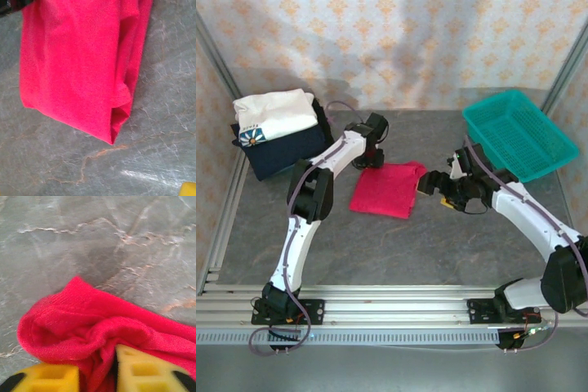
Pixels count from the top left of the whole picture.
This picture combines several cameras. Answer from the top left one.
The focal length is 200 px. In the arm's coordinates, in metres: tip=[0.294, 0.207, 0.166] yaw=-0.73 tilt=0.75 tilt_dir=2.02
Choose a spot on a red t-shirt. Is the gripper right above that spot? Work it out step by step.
Red t-shirt: at (76, 64)
Going straight down, the gripper lands at: (181, 131)
Offset right in the image ≈ -0.109 m
Offset up in the image ≈ 0.070 m
Image right, in the arm's axes = (cos(yaw), sin(yaw)) = (cos(-0.73), sin(-0.73)) = (0.745, -0.667)
Image up, in the arm's axes = (-sin(yaw), cos(yaw)) = (0.667, 0.745)
Move = offset right * image right + offset up * image up = -0.109 * (0.745, -0.667) + 0.070 * (0.667, 0.745) = (-0.035, 0.125) m
Goal = tip + move = (0.294, 0.207) + (-0.035, 0.125) = (0.259, 0.332) m
Distance to move = sqrt((-0.035)^2 + 0.125^2) = 0.130 m
Lined up (within 0.02 m)? 0.130 >= 0.02, so no
